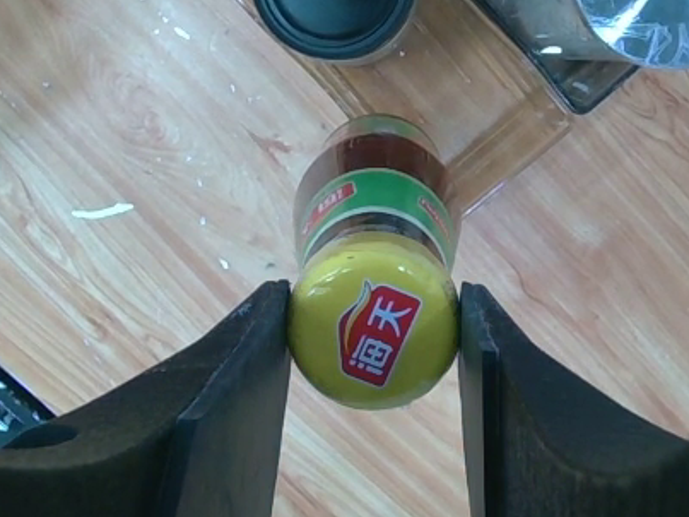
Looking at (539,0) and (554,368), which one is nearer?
(554,368)

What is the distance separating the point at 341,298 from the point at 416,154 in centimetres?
7.9

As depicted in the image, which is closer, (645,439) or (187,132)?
(645,439)

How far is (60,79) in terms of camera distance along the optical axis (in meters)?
0.397

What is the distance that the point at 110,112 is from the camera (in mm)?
399

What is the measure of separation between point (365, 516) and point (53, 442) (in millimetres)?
403

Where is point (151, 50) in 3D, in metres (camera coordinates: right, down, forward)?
(-0.101, -0.110, 0.388)

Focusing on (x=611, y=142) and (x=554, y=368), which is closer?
(x=554, y=368)

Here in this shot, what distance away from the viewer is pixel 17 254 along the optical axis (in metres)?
0.424

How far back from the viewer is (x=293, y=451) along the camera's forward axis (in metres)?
0.442

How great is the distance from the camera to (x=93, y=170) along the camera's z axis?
1.339 feet

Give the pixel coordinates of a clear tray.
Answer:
[465,86]

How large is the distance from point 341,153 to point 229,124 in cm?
20.1

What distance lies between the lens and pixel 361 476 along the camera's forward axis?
44.4 centimetres

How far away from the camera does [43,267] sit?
425 millimetres

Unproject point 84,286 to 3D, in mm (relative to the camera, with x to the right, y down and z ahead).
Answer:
(-144, 15, 426)

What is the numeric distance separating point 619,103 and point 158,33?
0.808ft

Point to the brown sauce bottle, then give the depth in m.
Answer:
(375, 206), 0.166 m

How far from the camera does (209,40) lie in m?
0.384
